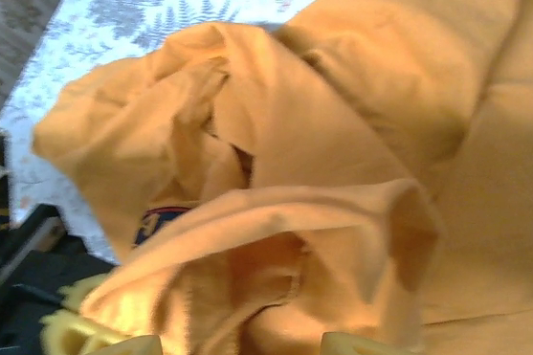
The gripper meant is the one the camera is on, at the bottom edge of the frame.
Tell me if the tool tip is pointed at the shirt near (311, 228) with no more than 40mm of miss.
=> yes
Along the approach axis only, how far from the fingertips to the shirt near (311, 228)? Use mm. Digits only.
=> 37
